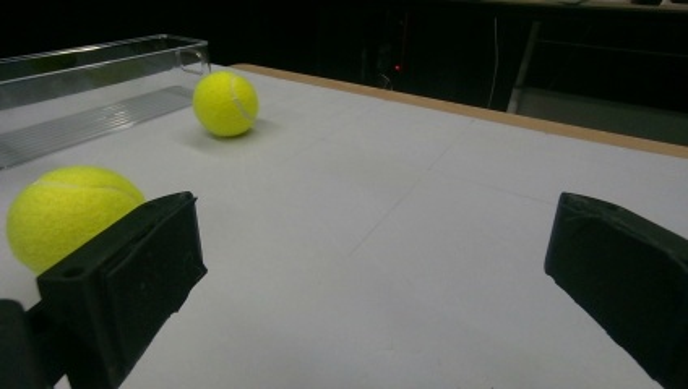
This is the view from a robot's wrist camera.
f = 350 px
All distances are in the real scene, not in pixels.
The segment joining the point at <468, 201> and the point at <356, 138> has a length of 14.6 cm.
From the lens, the point at <356, 138> is about 37.8 cm away.
The distance between the lens and the point at <555, 370> is 16.3 cm.
Looking through the camera, the point at <252, 289> is about 20.2 cm away.
A straight line from the point at <252, 289> to the point at <591, 33> would be 157.5 cm long.
The range from the camera to the point at <591, 33> is 127.6 cm.
The z-distance from the camera to the point at <520, 42> is 130.3 cm.
The z-distance from the camera to the point at <468, 201> is 27.8 cm.
